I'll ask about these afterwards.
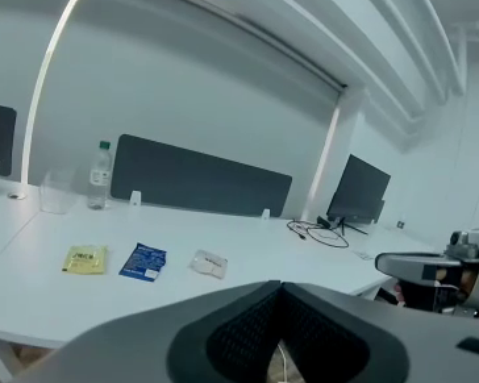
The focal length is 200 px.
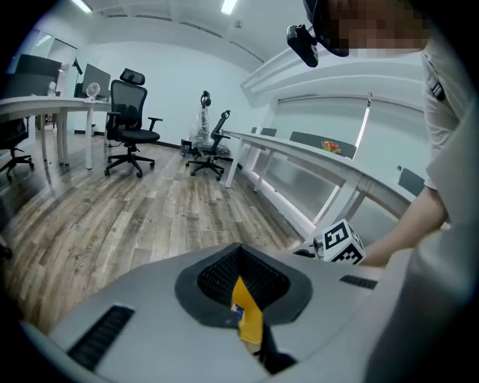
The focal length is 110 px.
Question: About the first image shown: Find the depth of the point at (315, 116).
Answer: 1.291 metres

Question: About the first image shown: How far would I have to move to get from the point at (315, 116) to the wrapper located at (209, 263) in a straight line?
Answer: 1.229 metres

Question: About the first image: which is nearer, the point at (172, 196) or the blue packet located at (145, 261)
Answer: the blue packet located at (145, 261)

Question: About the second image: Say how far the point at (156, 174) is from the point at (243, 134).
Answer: 1.129 metres

